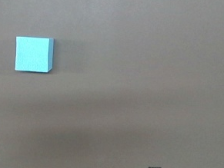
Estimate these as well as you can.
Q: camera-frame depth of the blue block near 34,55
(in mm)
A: 517 millimetres
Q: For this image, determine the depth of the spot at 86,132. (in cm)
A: 61.0 centimetres
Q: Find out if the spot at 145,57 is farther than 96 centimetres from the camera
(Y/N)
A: N
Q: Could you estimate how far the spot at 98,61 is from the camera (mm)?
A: 587 millimetres
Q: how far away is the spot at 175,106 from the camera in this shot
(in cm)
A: 61.5 centimetres
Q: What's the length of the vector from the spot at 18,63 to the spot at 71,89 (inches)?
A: 4.9 inches
